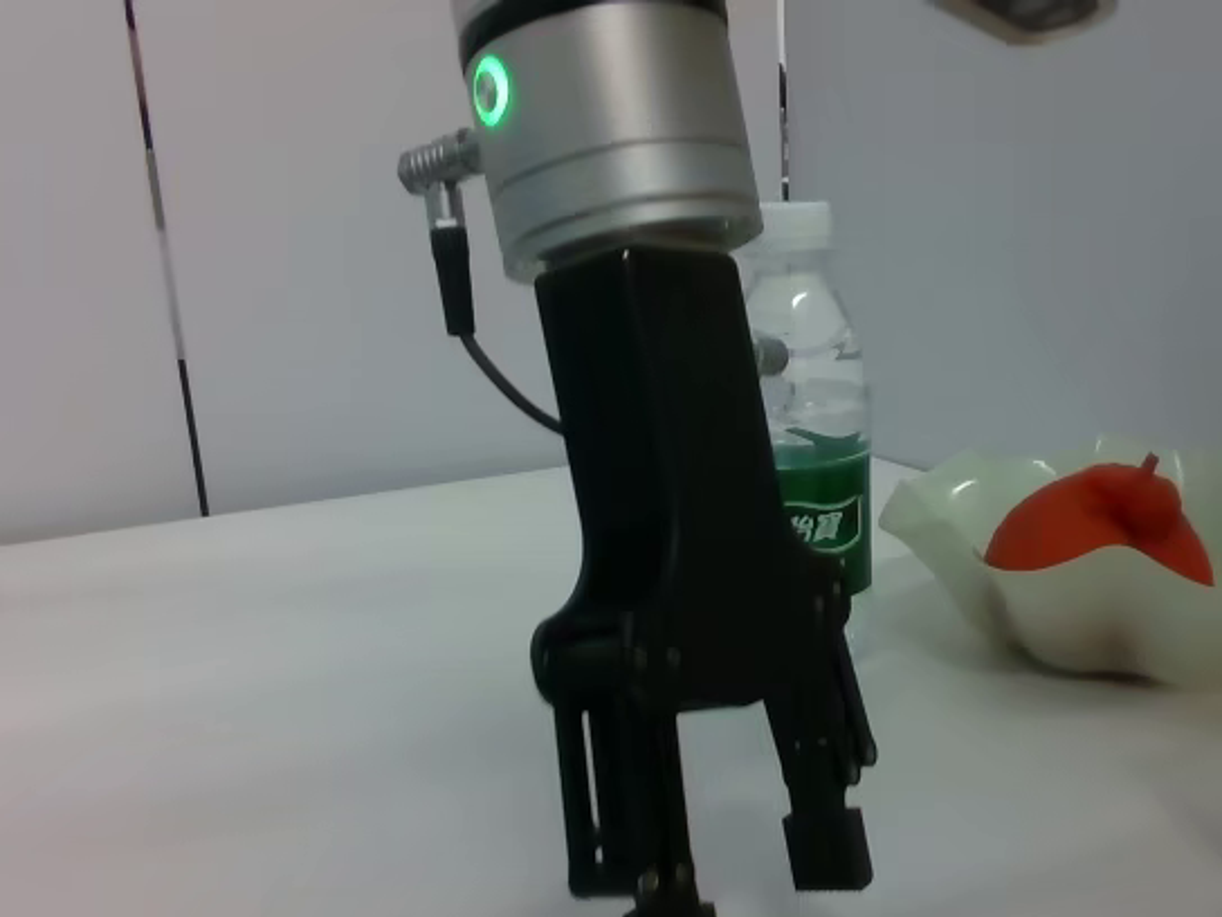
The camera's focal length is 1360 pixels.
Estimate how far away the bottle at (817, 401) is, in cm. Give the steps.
True size ≈ 18.2 cm
Opposite edges: (781, 202), (862, 649)
Size in the image = √((862 - 781)² + (649 - 202)²) = 454 px
Distance from the camera = focal length × true size / size in the image = 1360 × 18.2 / 454 = 54.5 cm
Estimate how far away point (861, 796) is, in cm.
42.6
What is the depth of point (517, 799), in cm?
43.3
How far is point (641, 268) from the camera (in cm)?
26.1
